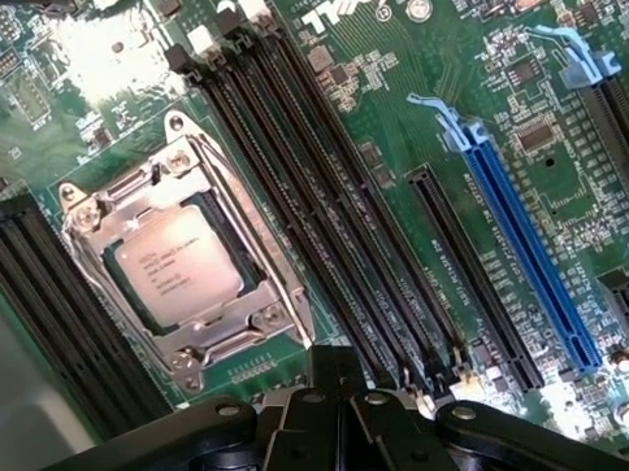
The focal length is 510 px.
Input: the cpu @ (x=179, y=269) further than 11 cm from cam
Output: yes
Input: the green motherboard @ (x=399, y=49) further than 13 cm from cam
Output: yes
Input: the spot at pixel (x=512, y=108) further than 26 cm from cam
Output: no
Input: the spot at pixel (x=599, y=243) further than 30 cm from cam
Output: no
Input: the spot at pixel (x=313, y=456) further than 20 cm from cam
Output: no
